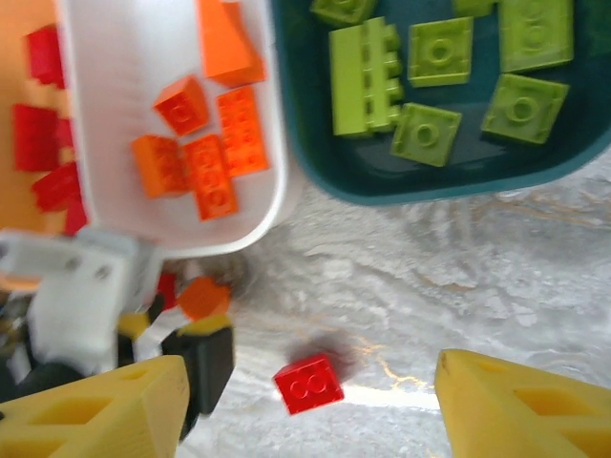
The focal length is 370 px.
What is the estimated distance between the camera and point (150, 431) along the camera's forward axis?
7.5 centimetres

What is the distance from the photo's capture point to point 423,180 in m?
0.237

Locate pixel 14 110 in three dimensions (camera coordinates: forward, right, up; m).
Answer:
(0.351, -0.278, 0.114)

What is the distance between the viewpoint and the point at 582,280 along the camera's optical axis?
0.218m

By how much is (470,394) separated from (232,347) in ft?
0.679

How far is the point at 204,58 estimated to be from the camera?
26.3 centimetres

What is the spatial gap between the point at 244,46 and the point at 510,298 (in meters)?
0.241

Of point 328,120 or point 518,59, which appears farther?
point 328,120

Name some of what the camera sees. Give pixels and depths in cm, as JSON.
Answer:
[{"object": "red brick", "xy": [308, 383], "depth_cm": 26.9}]

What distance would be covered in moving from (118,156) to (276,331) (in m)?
0.187

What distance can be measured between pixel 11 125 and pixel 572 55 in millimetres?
465

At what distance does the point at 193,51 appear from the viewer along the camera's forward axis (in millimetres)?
302

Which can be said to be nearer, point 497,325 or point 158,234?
point 497,325

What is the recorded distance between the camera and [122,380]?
7.6cm

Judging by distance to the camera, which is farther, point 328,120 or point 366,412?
point 366,412

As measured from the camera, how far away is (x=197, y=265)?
0.326 m

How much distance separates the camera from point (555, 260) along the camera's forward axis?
22.2 cm

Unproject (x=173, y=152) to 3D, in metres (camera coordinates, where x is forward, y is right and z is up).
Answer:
(0.301, -0.108, 0.063)
